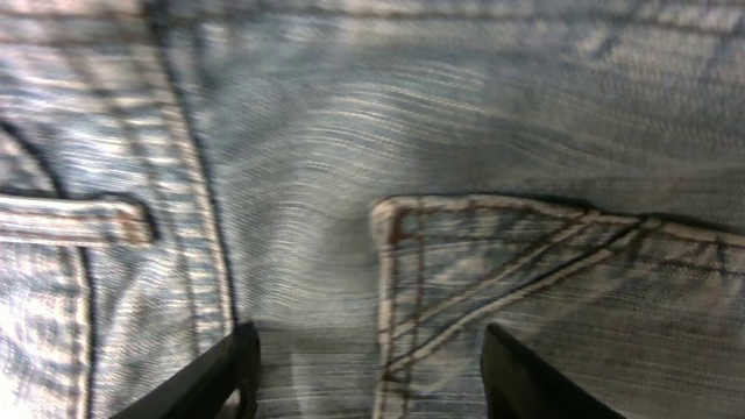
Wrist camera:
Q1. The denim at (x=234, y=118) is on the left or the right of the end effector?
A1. Left

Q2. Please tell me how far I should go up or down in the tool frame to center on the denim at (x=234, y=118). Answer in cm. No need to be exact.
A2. 5 cm up

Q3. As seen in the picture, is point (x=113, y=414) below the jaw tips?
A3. Yes

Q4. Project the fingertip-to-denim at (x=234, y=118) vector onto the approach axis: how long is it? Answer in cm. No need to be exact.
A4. 2 cm

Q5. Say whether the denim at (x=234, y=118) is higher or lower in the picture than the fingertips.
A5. Higher

